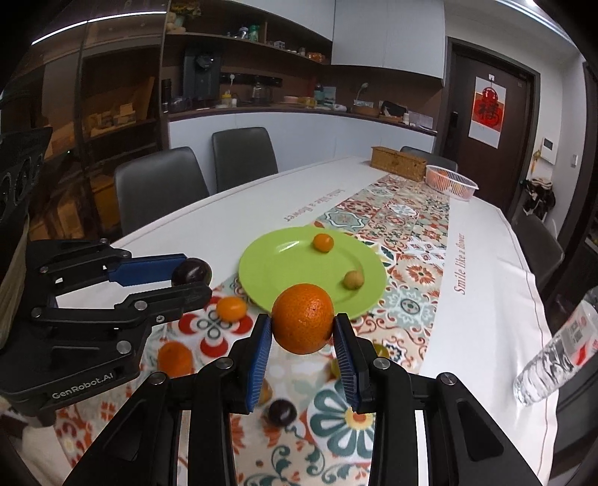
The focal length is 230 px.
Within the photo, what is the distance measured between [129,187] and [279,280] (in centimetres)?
77.3

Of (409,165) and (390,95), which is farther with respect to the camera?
(390,95)

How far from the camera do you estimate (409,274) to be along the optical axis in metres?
0.370

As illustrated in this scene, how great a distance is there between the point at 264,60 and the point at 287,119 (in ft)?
2.322

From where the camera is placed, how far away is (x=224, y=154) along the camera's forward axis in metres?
1.006

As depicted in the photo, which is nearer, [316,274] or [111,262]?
[111,262]

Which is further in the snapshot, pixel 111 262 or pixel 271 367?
pixel 271 367

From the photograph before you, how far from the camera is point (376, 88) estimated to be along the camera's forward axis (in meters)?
1.701

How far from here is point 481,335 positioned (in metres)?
0.260

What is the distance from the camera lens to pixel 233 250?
396mm

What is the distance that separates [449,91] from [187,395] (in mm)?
2473

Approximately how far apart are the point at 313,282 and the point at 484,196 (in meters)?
2.399

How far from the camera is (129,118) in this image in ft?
2.332

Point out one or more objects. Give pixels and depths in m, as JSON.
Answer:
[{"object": "plate", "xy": [284, 262], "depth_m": 0.367}]

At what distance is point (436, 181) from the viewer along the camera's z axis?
2.650 feet

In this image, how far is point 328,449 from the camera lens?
15.5 centimetres

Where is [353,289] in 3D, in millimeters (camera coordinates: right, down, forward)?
(72, 46, 321)

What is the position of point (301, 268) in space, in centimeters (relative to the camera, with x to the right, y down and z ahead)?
(-0.2, 1.7, 35.8)
